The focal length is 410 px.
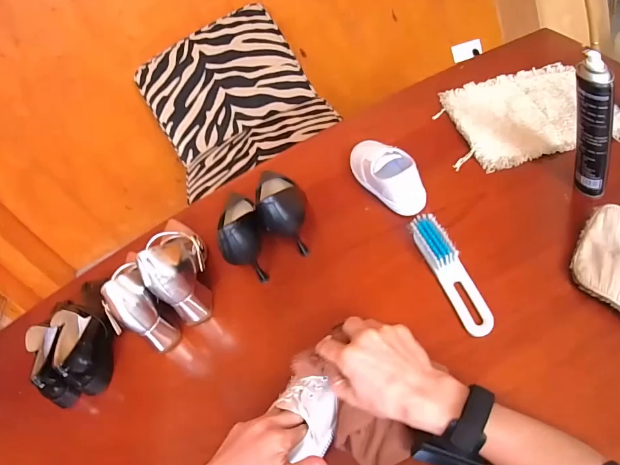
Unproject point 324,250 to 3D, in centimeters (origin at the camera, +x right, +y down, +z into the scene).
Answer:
(2.0, 2.5, 58.0)

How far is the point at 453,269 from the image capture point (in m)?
0.471

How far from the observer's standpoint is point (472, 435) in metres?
0.265

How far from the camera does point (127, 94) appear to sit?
1583 mm

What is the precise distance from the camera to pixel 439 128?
0.655m

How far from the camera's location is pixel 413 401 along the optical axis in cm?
30.0

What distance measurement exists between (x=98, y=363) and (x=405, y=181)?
52.2 centimetres

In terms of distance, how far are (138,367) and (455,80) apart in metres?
0.776

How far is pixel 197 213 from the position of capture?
2.408 ft

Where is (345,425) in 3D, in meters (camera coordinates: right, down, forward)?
(0.041, 0.178, 0.357)

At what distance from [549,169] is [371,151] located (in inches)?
10.78

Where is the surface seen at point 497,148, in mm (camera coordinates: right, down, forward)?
(291, -132, 573)

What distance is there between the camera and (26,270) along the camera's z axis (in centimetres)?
172.6

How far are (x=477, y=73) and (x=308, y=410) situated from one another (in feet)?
2.210

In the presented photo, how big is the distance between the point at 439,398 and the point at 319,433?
124mm

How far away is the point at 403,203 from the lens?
55.4 centimetres

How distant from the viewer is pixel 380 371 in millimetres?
317
